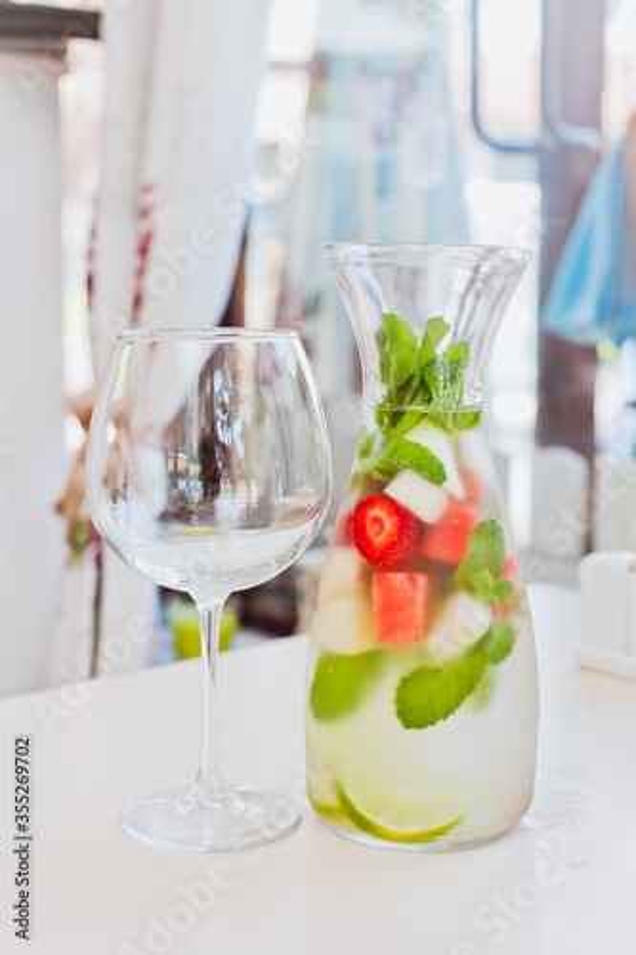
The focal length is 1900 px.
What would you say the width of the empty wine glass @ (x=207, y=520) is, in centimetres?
9.3 cm.

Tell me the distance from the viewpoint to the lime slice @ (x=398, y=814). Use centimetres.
79.8 cm.

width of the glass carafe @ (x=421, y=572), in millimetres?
82 mm.

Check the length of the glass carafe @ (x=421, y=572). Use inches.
9.9 in.

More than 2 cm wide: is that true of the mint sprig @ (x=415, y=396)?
Yes.

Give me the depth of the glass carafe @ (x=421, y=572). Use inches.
31.2 in.

